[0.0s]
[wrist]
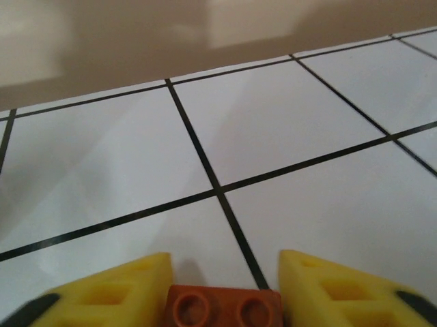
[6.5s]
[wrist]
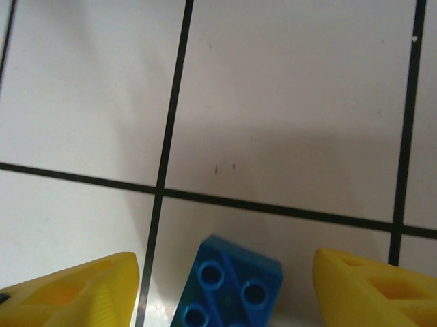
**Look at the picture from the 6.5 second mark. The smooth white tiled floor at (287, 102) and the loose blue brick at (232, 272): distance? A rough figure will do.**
0.07 meters

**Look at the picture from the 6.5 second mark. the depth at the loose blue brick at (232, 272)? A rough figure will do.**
0.10 meters

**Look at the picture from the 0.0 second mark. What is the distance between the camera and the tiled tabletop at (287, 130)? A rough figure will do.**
0.15 meters

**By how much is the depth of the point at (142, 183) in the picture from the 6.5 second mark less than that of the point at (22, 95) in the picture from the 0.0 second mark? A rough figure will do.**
0.10 meters

